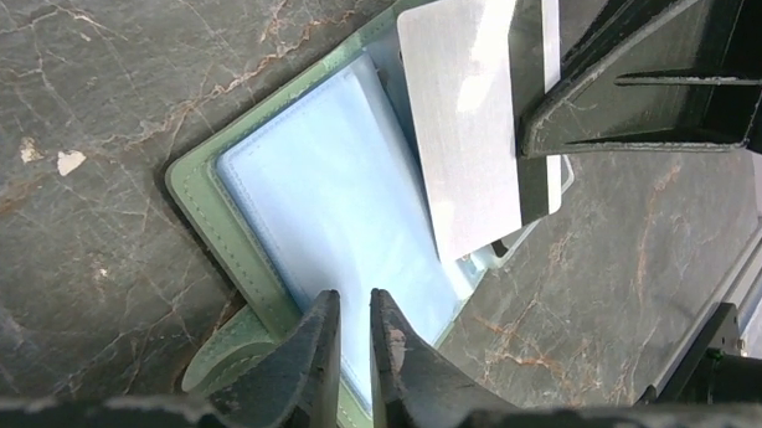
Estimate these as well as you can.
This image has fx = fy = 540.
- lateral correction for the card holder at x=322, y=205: left 8 mm
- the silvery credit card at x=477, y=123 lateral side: right
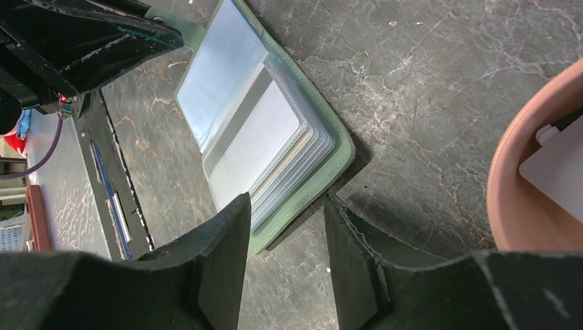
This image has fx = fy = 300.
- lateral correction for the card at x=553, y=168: right 82 mm
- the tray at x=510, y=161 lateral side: right
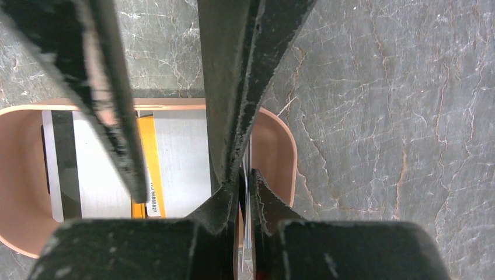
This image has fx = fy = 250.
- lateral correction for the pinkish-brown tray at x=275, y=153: right 23 mm
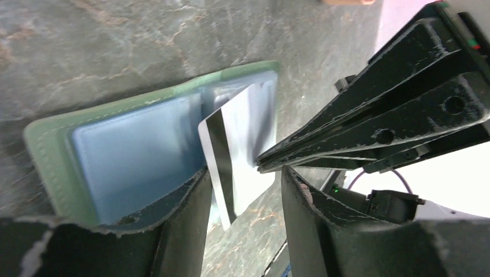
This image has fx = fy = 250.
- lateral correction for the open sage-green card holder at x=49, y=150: left 71 mm
